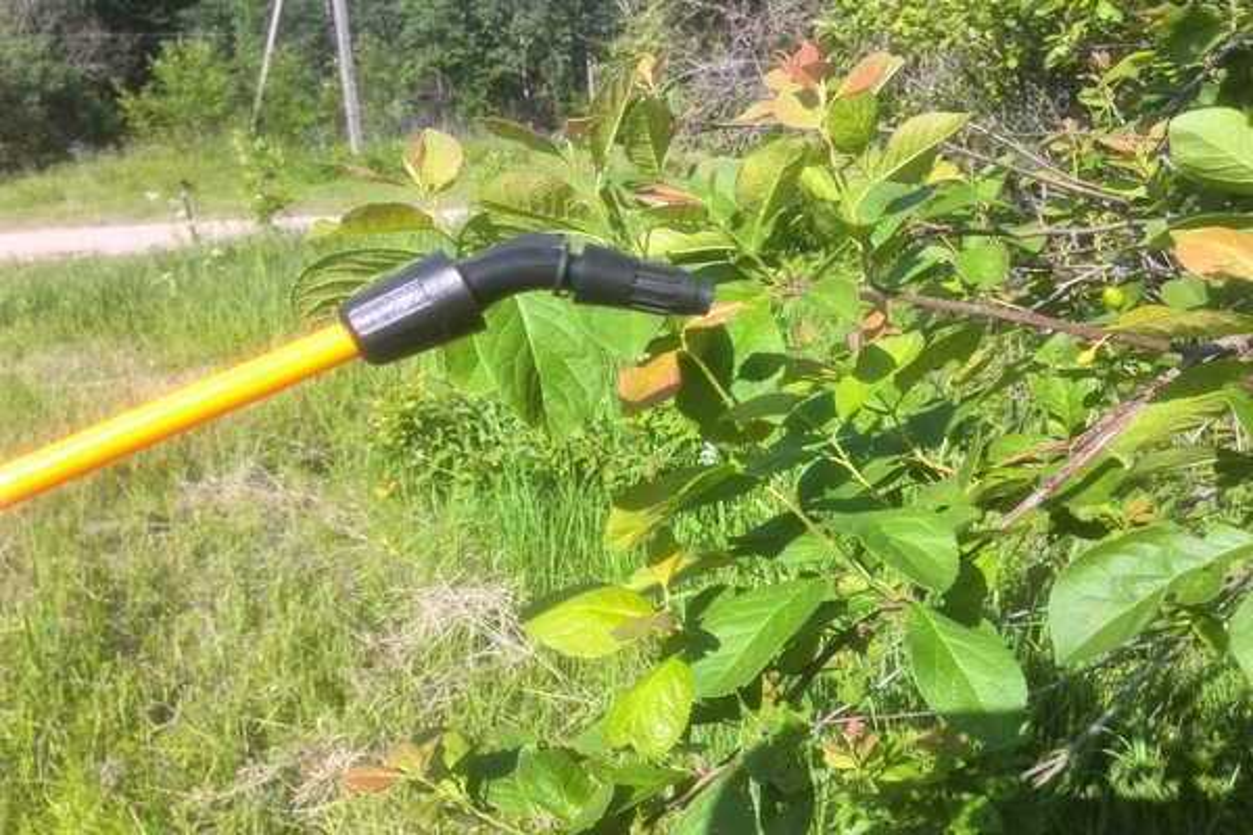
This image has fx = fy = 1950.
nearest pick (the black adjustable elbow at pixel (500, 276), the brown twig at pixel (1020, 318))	the black adjustable elbow
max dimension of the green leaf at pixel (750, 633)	6cm
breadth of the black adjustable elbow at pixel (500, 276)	3cm
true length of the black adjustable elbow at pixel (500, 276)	12cm
